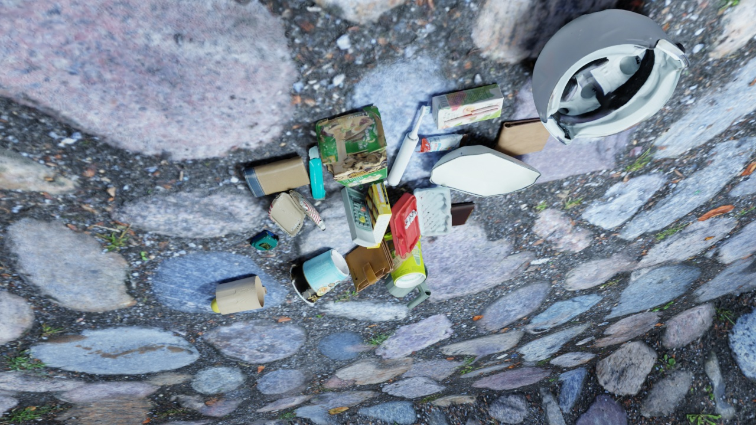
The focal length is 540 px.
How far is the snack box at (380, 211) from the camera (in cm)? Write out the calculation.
Edge pixels: (375, 183), (378, 247)
True span: about 14.0 cm
Span in the image = sqrt((378 - 375)^2 + (247 - 183)^2) = 64 px
Distance from the camera = focal length * true span / span in the image = 540 * 14.0 / 64 = 118.1 cm
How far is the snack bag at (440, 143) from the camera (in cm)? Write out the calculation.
Edge pixels: (421, 142), (467, 137)
True span: about 9.1 cm
Span in the image = sqrt((467 - 421)^2 + (142 - 137)^2) = 46 px
Distance from the camera = focal length * true span / span in the image = 540 * 9.1 / 46 = 106.8 cm
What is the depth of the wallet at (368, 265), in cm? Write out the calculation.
Edge pixels: (349, 272), (392, 257)
True span: about 11.2 cm
Span in the image = sqrt((392 - 349)^2 + (272 - 257)^2) = 46 px
Distance from the camera = focal length * true span / span in the image = 540 * 11.2 / 46 = 131.5 cm
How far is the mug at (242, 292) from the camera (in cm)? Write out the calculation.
Edge pixels: (214, 301), (265, 290)
True span: about 13.5 cm
Span in the image = sqrt((265 - 214)^2 + (301 - 290)^2) = 52 px
Distance from the camera = focal length * true span / span in the image = 540 * 13.5 / 52 = 140.2 cm
